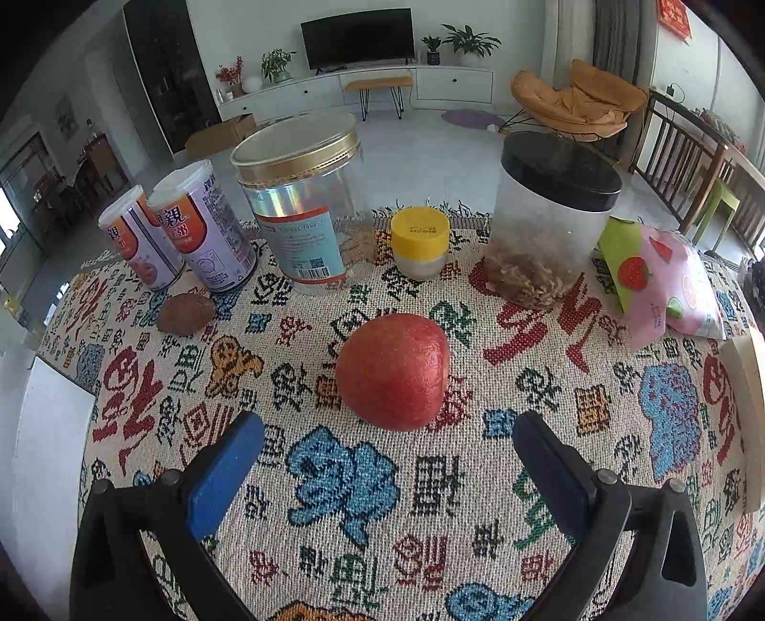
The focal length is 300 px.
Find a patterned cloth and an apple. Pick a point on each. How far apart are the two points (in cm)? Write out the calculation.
Patterned cloth: pixel (349, 520), depth ≈ 14.9 cm
Apple: pixel (391, 371), depth ≈ 13.4 cm
Difference across the image ≈ 9.9 cm
Depth difference = 14.9 - 13.4 = 1.5 cm
Distance = √(difference across the image² + depth difference²) = √(9.9² + 1.5²) = 10.0 cm
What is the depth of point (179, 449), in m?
0.18
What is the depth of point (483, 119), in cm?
173.1
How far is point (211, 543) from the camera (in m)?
0.14
